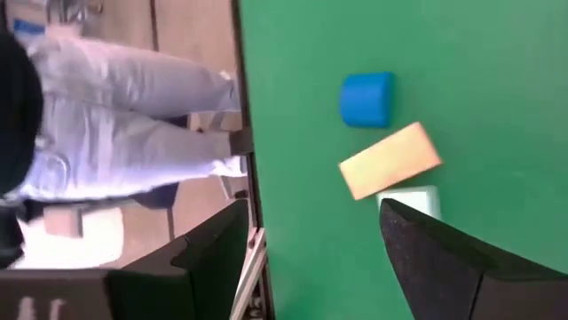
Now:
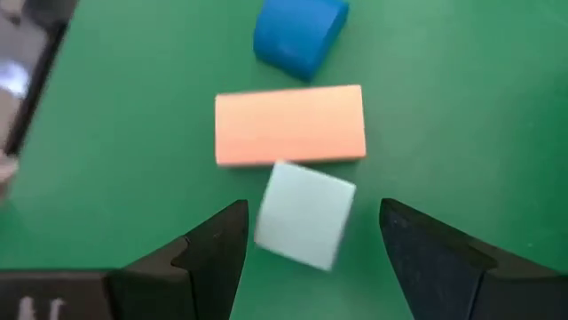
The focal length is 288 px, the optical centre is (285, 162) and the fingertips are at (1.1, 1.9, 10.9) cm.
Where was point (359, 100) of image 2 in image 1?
[422, 131]
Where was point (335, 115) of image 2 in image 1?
[410, 146]
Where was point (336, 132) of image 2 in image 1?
[416, 155]
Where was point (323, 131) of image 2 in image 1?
[408, 158]
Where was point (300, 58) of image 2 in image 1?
[374, 120]
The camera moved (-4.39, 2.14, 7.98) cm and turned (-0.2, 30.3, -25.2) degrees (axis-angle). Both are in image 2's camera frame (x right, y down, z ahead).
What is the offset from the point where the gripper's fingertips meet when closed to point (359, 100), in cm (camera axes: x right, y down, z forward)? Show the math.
In image 1: (422, 131)
Lens distortion: small
Without the rotation = (422, 131) rotated by (0.2, -30.3, 25.2) degrees = (265, 157)
Disparity in x = 265 − 359 = -94 px
Pixels from centre = 265 − 285 = -20 px
Depth = (focal length × move right − pixels from centre × move ahead) ÷ disparity = (288 × (-4.39) − (-20) × 7.98) ÷ (-94) = (-1264.32 − (-159.6)) ÷ (-94) = -1104.72 ÷ (-94) = 11.8 cm
Right of the camera = (x − centre x) × depth ÷ focal length = (359 − 285) × 11.8 ÷ 288 = 3.0 cm
Down from the camera = (y − centre y) × depth ÷ focal length = (100 − 162) × 11.8 ÷ 288 = -2.5 cm
From the fingertips = (right, down, depth) − fingertips = (3.0, -2.5, 11.8) − (1.1, 1.9, 10.9) = (1.9, -4.4, 0.9) cm
Between the fingers? no
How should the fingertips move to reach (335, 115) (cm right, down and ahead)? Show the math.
In image 1: (410, 146)
Lens distortion: small
Without the rotation = (410, 146) rotated by (0.2, -30.3, 25.2) degrees = (251, 165)
Disparity in x = 251 − 335 = -84 px
Pixels from centre = 251 − 285 = -34 px
Depth = (focal length × move right − pixels from centre × move ahead) ÷ disparity = (288 × (-4.39) − (-34) × 7.98) ÷ (-84) = (-1264.32 − (-271.32)) ÷ (-84) = -993 ÷ (-84) = 11.8 cm
Right of the camera = (x − centre x) × depth ÷ focal length = (335 − 285) × 11.8 ÷ 288 = 2.0 cm
Down from the camera = (y − centre y) × depth ÷ focal length = (115 − 162) × 11.8 ÷ 288 = -1.9 cm
From the fingertips = (right, down, depth) − fingertips = (2.0, -1.9, 11.8) − (1.1, 1.9, 10.9) = (0.9, -3.8, 0.9) cm
Between the fingers? no
